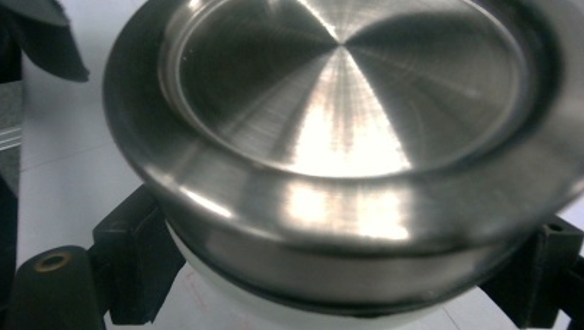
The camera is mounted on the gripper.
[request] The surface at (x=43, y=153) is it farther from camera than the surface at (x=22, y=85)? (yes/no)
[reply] no
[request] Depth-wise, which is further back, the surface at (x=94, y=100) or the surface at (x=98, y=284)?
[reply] The surface at (x=94, y=100) is farther.
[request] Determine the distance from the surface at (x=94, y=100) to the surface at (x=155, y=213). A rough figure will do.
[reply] About 22 cm.
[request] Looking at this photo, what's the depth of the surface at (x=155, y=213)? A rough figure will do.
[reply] It's about 7 cm away.
